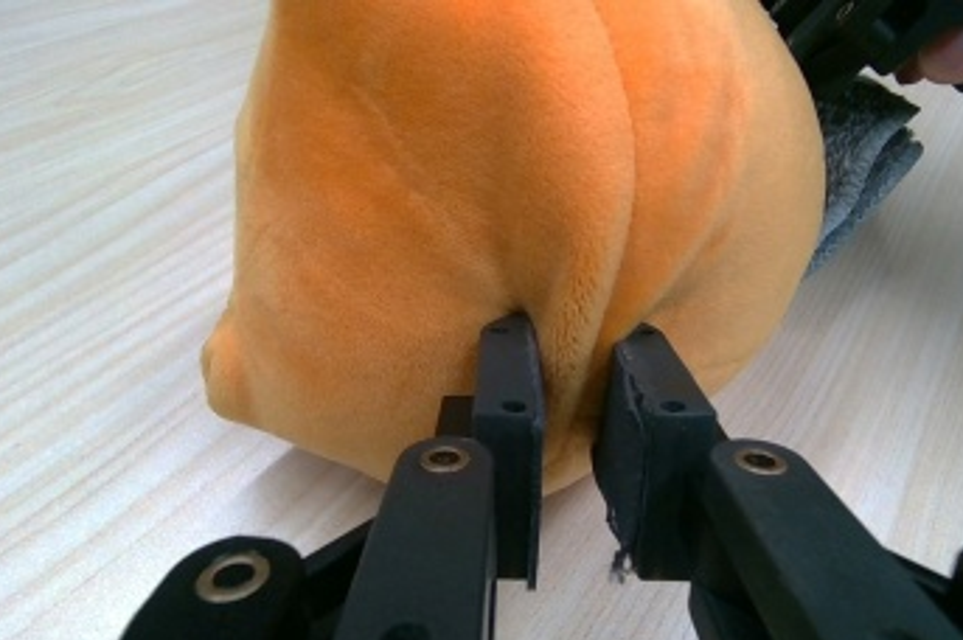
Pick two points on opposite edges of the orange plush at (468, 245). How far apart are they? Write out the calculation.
Actual size ~ 10.3 cm
Edges: (237, 245), (812, 245)
Size in the image = 812 - 237 = 575 px
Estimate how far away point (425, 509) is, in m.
0.06
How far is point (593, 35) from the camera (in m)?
0.08
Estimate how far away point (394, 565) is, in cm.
5.5
